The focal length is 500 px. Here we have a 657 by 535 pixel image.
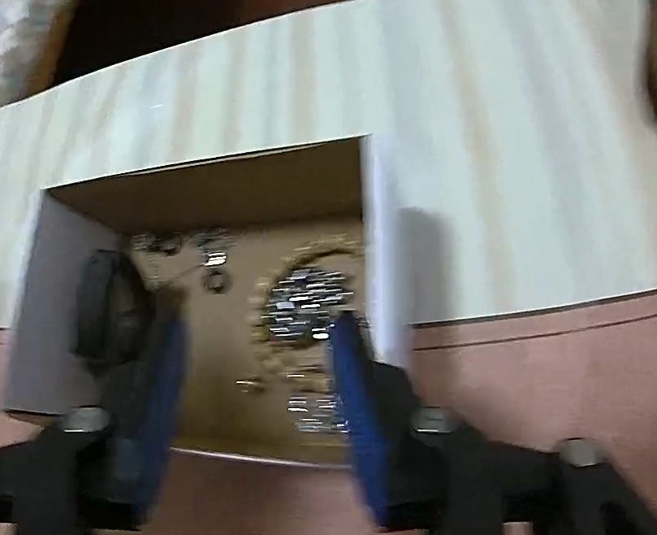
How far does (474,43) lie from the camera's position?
0.847 feet

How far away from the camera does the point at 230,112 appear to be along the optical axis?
11.51 inches

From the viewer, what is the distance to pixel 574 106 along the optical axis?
23.1 centimetres

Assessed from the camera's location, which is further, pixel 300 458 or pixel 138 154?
pixel 138 154

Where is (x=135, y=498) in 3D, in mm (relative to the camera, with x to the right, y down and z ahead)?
(-29, 38, 70)

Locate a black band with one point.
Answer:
[107, 303]

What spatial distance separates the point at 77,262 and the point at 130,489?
0.210 meters

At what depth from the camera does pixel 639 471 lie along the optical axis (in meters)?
0.178

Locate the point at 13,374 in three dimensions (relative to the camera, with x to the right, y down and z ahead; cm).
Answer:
(-14.7, 5.7, 20.2)

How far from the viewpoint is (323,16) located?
0.965ft

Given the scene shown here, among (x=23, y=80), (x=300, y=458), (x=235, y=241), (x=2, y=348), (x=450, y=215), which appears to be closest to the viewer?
(x=300, y=458)

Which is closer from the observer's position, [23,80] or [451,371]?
[451,371]

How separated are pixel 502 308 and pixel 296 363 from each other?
98mm

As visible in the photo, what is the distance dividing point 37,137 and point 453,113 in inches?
12.44

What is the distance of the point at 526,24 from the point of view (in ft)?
0.824

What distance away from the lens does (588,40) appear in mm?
237

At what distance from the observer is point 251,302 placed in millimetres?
252

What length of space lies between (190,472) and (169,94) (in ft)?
0.785

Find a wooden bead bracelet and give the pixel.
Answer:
(307, 254)
